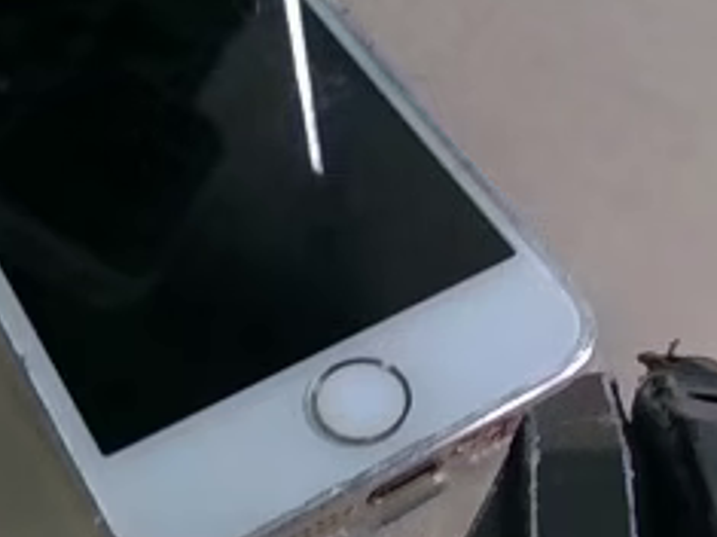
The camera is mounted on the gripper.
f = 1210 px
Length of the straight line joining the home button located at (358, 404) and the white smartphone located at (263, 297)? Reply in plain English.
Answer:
The home button located at (358, 404) and the white smartphone located at (263, 297) sit about 1.8 cm from each other.
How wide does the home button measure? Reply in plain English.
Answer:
Side to side, the width of the home button is about 1.1 cm.
